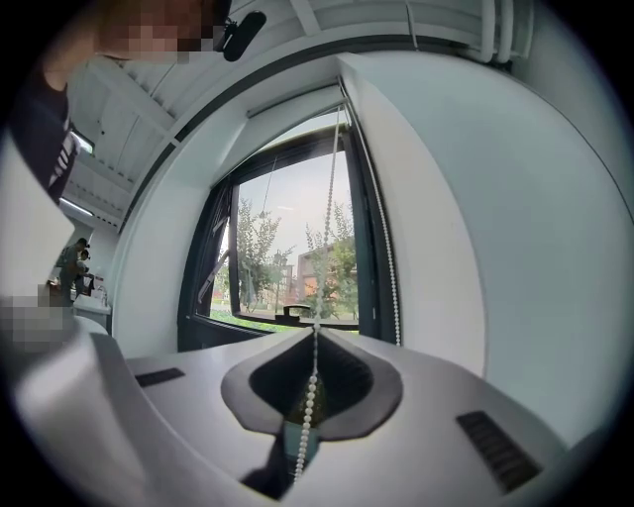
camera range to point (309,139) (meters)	0.542
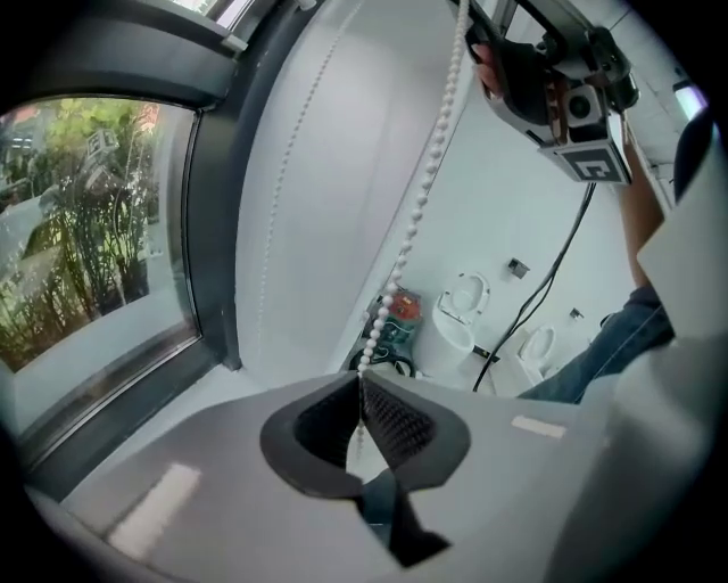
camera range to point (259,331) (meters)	0.325
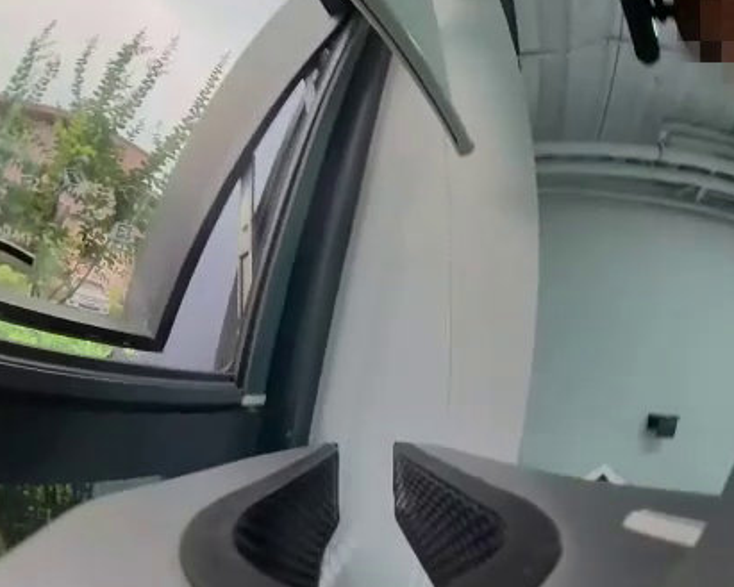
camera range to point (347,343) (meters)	0.319
